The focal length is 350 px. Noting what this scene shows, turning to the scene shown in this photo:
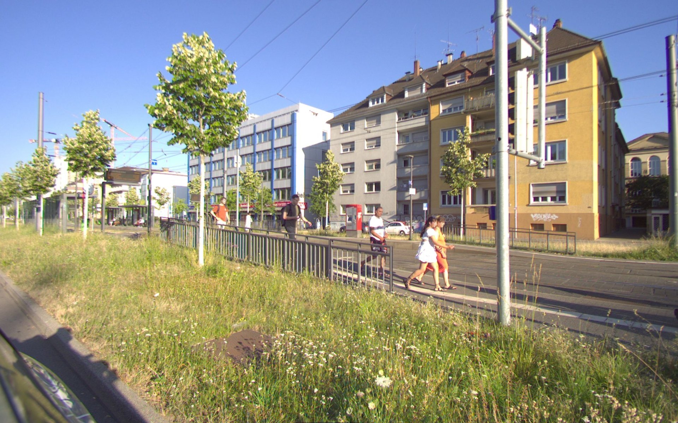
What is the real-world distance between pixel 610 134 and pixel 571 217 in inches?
497

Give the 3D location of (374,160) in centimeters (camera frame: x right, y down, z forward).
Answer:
(511, -617, 4455)

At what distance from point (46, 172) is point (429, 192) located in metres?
33.4

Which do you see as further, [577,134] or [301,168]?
[301,168]

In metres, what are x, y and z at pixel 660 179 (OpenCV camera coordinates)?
(63.28, -5.71, 68.32)

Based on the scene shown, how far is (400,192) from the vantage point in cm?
4202

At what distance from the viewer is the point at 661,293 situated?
6.76m

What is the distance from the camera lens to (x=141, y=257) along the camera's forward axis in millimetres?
9254

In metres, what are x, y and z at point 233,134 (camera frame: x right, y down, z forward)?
(-2.31, -1.70, 8.09)

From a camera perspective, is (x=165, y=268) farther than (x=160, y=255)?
No

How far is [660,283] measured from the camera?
7854 millimetres

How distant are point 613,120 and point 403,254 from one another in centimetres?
3764

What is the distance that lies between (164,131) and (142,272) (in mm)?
3154

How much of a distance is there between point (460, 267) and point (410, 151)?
32.3 metres

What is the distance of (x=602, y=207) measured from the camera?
31.4m

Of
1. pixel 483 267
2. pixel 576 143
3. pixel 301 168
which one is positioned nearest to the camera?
pixel 483 267

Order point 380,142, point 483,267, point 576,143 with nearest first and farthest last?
point 483,267 < point 576,143 < point 380,142

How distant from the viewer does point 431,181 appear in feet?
129

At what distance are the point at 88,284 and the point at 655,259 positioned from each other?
699 inches

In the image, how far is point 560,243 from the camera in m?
14.8

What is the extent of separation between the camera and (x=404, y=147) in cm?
4177

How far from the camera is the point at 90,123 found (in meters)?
15.0

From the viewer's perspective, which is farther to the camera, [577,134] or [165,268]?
[577,134]
